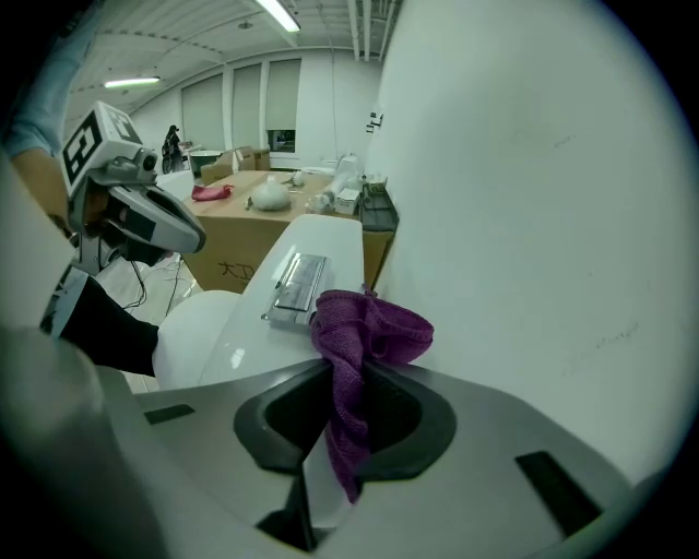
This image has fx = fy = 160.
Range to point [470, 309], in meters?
0.136 meters

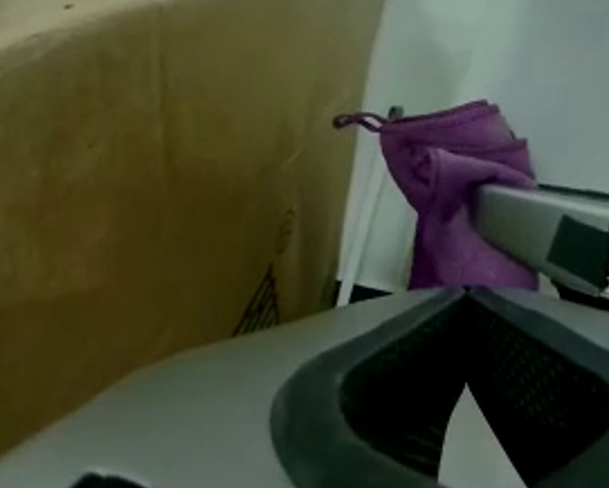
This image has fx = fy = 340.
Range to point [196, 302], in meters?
0.178 meters

